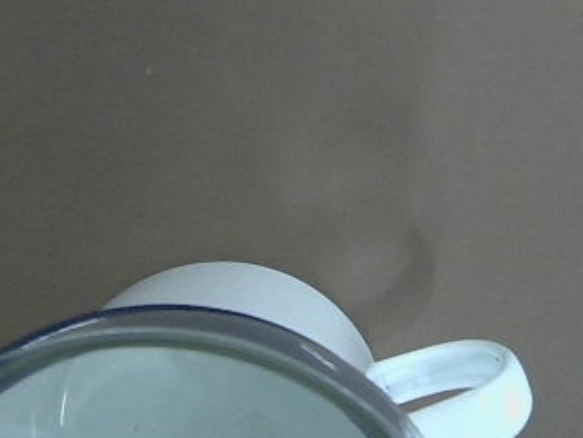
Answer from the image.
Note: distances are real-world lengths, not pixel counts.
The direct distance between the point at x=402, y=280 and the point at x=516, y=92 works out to 2.7 in.
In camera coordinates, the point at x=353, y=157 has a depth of 10.1 in.
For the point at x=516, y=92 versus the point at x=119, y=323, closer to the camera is the point at x=119, y=323.
